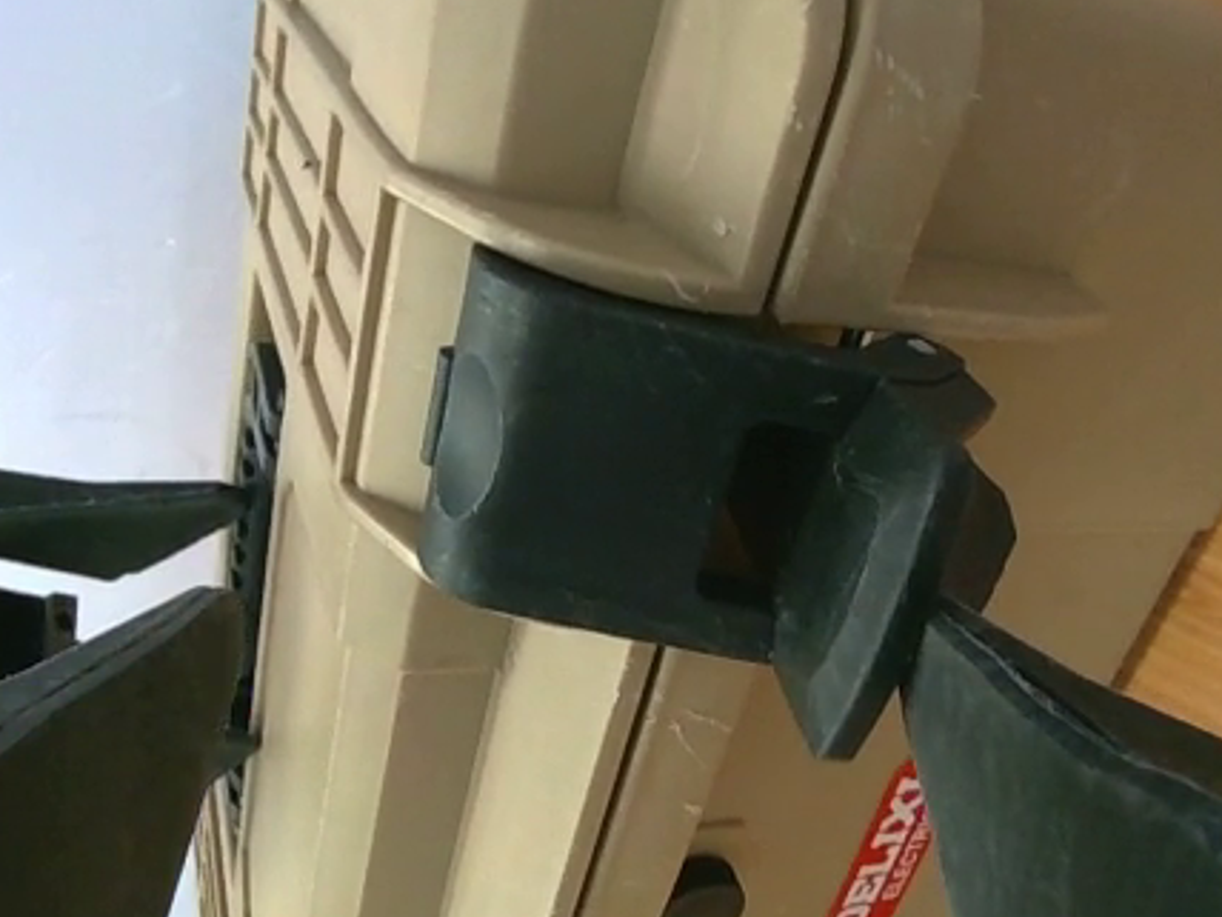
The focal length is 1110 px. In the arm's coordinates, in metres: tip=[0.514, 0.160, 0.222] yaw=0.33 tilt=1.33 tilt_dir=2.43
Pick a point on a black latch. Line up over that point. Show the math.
Black latch: at (723, 487)
Where the gripper would land: (717, 618)
Offset right in the image ≈ 0.007 m
Offset up in the image ≈ 0.019 m
Image right, in the arm's axes = (cos(yaw), sin(yaw)) = (cos(0.33), sin(0.33)) = (0.946, 0.324)
Image up, in the arm's axes = (-sin(yaw), cos(yaw)) = (-0.324, 0.946)
Move = offset right × image right + offset up × image up = 0.007 × (0.946, 0.324) + 0.019 × (-0.324, 0.946) = (0.000, 0.020) m
Target = tip + move = (0.514, 0.160) + (0.000, 0.020) = (0.514, 0.180) m
Distance to move = √(0.000² + 0.020²) = 0.02000 m
Lined up already (within 0.02 m)? 0.02000 ≥ 0.02, so no
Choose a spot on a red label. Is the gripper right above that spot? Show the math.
Red label: at (895, 844)
Where the gripper would land: (717, 618)
Offset right in the image ≈ -0.095 m, ignoring height (the point only appears right of the landing spot because of the viewpoint)
Offset up in the image ≈ -0.058 m
Image right, in the arm's axes = (cos(yaw), sin(yaw)) = (cos(0.33), sin(0.33)) = (0.946, 0.324)
Image up, in the arm's axes = (-sin(yaw), cos(yaw)) = (-0.324, 0.946)
Move = offset right × image right + offset up × image up = -0.095 × (0.946, 0.324) + (-0.058) × (-0.324, 0.946) = (-0.071, -0.086) m
Target = tip + move = (0.514, 0.160) + (-0.071, -0.086) = (0.443, 0.074) m
Distance to move = √((-0.071)² + (-0.086)²) = 0.112 m
Lined up (within 0.02 m)? 0.112 ≥ 0.02, so no
